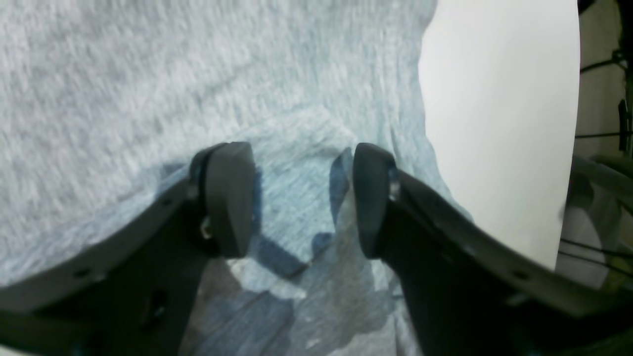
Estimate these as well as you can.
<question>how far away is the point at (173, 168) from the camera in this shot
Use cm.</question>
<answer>10.2</answer>
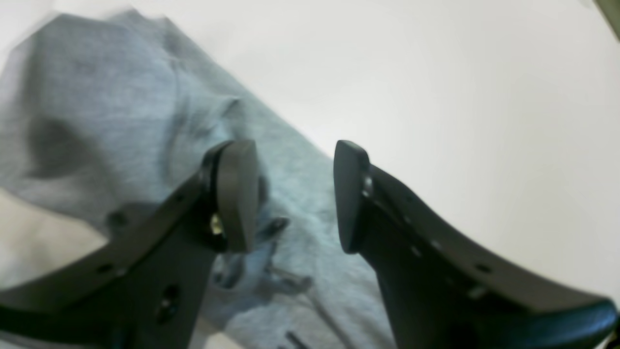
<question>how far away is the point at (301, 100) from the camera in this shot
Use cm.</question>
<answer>23.7</answer>
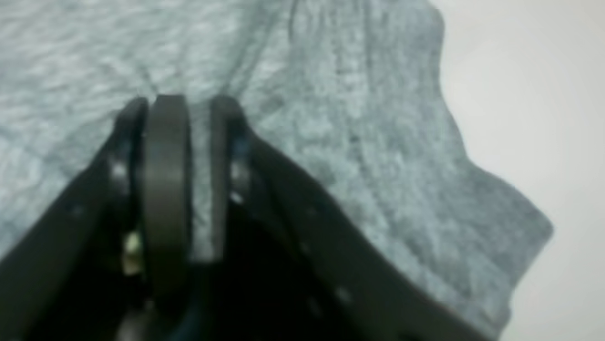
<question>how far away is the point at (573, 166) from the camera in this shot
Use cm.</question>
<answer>13.8</answer>
